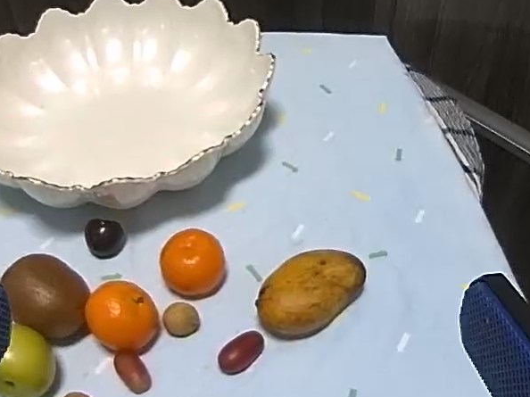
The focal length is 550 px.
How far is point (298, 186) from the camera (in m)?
0.438
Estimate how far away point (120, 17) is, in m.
0.569
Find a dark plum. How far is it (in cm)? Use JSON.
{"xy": [103, 236], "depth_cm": 38.5}
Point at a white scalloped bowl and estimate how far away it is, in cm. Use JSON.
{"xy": [115, 111], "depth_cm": 52.4}
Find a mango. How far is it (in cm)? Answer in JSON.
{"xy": [310, 293], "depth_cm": 32.0}
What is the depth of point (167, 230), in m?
0.411
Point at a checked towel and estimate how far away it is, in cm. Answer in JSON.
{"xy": [451, 119], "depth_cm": 49.5}
